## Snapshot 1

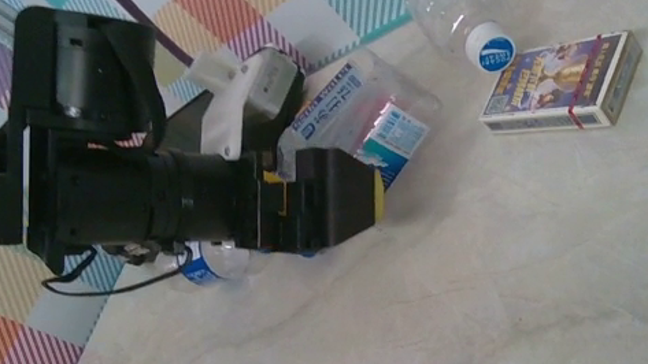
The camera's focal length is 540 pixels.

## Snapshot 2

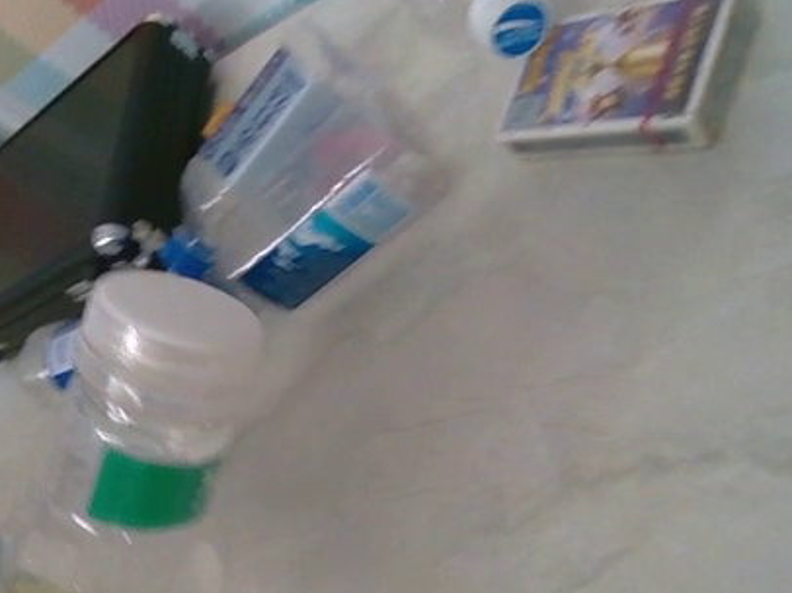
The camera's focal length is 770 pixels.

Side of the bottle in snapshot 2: left.
